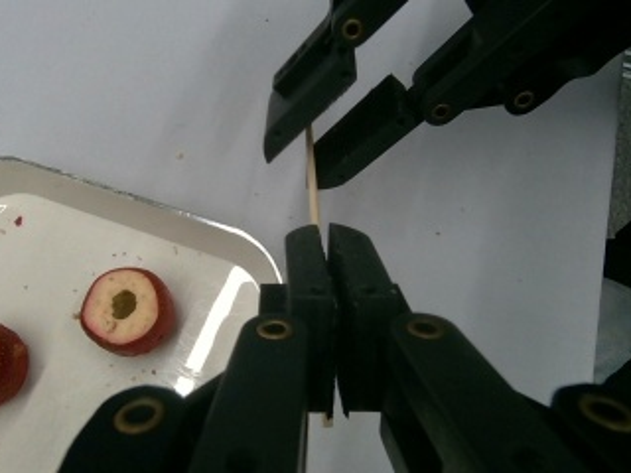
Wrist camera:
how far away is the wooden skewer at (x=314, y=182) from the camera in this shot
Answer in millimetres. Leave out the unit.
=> 146
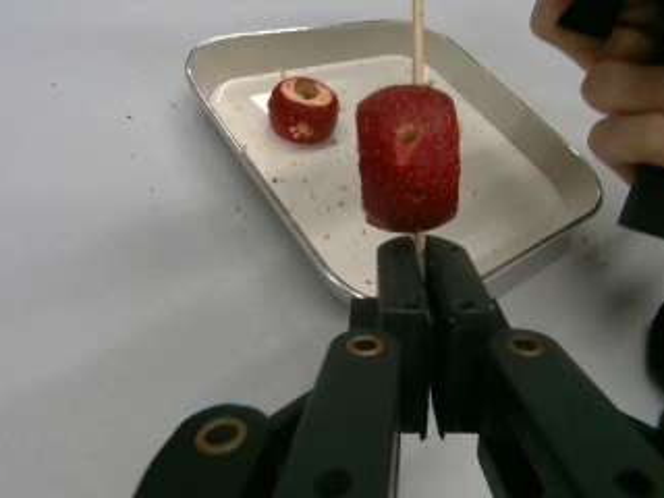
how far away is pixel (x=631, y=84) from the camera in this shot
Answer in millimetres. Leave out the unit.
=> 127
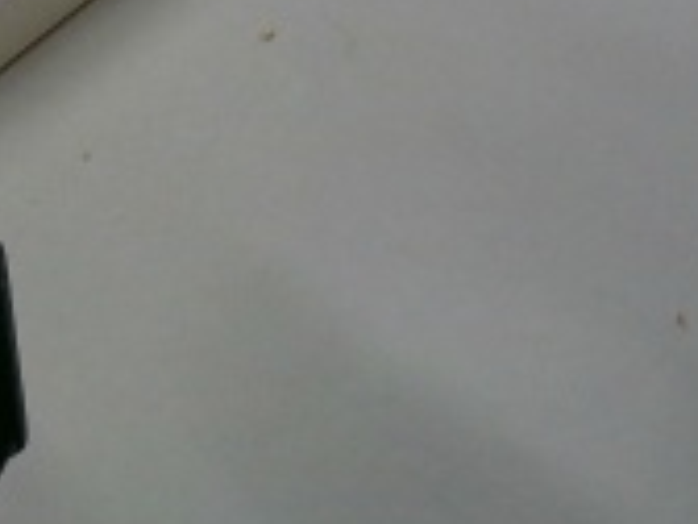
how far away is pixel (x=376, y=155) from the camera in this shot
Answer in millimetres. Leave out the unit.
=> 149
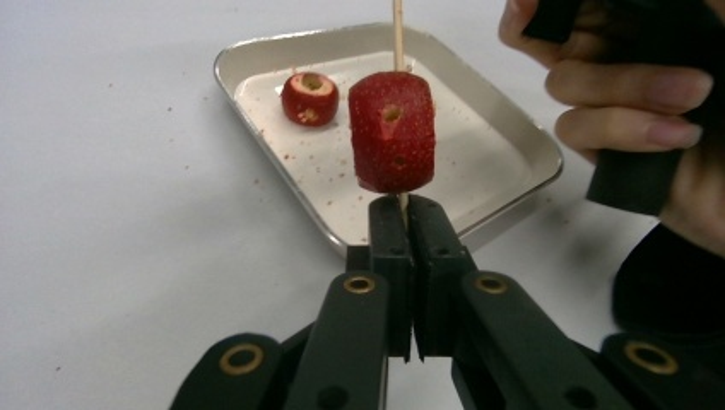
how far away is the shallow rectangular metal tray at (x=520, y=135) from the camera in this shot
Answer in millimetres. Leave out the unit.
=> 219
